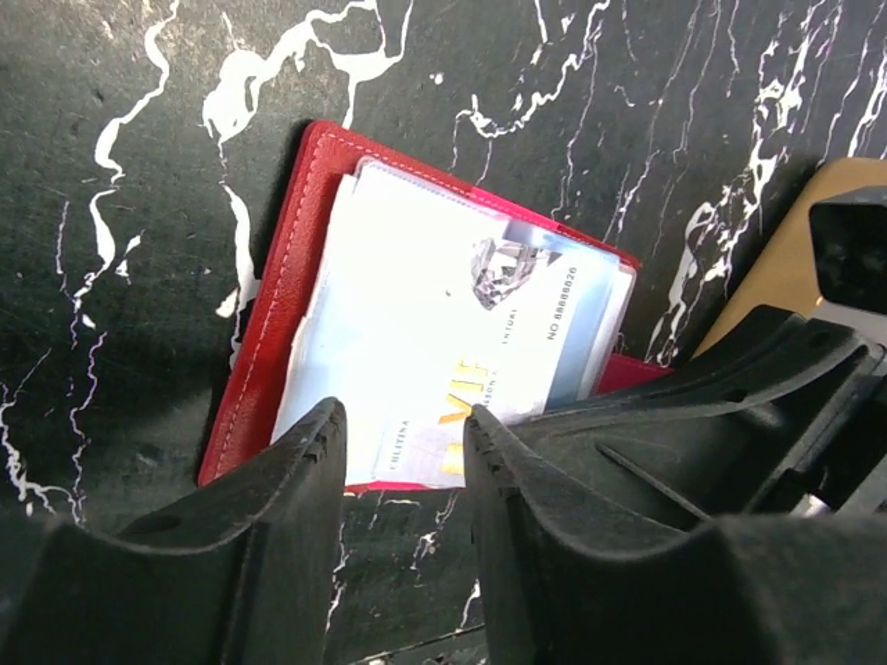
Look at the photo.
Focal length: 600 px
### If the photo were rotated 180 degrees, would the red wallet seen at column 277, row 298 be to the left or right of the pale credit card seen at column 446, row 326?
Right

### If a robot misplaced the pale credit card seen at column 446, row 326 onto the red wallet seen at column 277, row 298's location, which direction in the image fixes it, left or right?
Right

